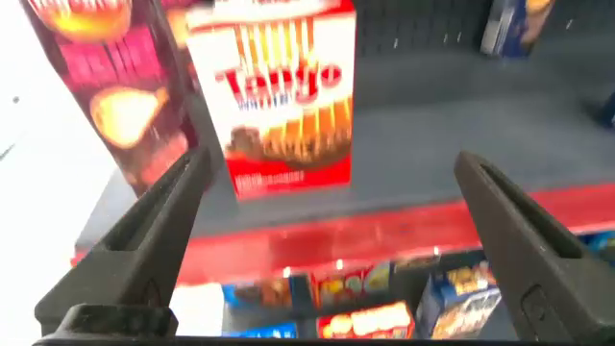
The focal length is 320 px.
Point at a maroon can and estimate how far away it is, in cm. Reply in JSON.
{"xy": [106, 86], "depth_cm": 18.7}
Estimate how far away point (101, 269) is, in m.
0.072
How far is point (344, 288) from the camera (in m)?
0.564
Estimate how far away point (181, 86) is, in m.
0.210
